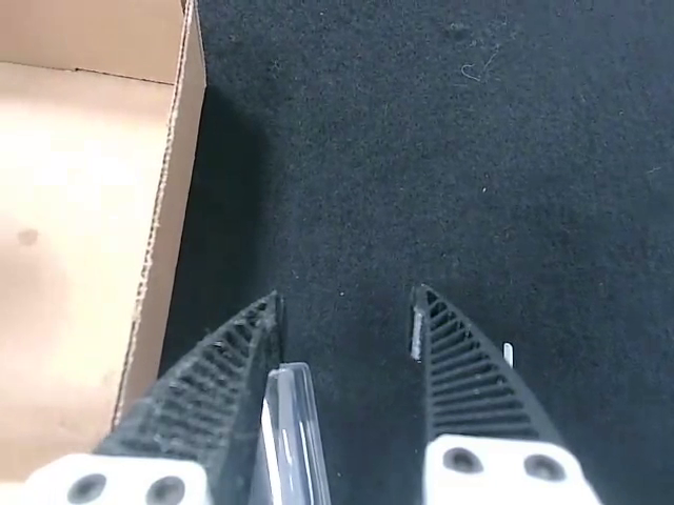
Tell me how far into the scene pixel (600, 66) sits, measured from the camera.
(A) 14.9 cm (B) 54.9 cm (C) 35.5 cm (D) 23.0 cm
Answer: D
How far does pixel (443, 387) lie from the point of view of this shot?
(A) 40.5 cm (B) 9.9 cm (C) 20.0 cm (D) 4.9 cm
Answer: B
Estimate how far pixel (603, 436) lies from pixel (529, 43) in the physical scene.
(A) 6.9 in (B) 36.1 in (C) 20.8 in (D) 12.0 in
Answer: A
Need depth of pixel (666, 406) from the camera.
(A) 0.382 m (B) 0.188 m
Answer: B
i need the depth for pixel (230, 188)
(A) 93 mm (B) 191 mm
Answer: B
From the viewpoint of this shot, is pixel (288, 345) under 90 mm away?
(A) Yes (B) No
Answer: B
